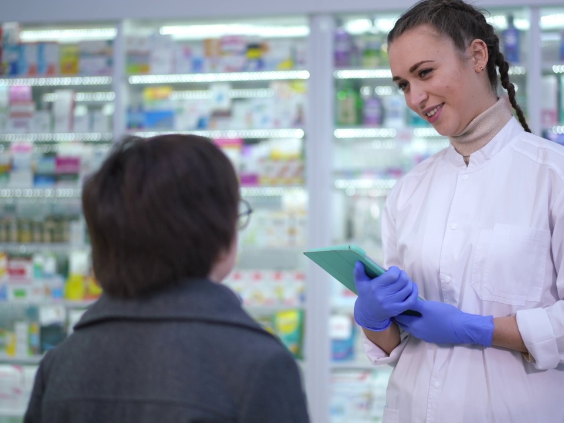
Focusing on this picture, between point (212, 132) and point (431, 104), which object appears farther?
point (212, 132)

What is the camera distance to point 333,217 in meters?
4.57

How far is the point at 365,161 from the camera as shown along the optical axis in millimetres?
4575

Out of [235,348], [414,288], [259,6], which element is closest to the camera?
[235,348]

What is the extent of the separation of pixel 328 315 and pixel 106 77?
2264 millimetres

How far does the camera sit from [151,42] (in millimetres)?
4662

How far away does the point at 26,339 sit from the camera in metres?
4.77

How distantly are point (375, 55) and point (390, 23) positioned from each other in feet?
0.88

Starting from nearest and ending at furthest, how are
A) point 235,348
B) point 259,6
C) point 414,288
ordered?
point 235,348 < point 414,288 < point 259,6

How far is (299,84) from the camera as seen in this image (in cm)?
460

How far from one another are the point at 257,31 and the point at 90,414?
4033 millimetres

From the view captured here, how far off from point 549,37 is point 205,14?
2243mm

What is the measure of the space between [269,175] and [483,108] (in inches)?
112

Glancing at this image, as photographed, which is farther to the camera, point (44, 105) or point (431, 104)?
point (44, 105)

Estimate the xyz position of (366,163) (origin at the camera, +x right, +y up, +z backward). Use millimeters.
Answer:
(576, 331, -4571)

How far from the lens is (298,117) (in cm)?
448

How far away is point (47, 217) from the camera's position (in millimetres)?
4829

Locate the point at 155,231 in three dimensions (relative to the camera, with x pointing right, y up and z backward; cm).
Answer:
(-19, -3, -101)

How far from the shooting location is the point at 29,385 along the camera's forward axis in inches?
186

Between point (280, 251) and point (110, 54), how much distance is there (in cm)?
181

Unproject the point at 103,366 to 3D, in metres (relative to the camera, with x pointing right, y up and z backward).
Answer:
(-0.27, -0.23, -1.02)

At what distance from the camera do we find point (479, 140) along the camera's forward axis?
5.75 feet
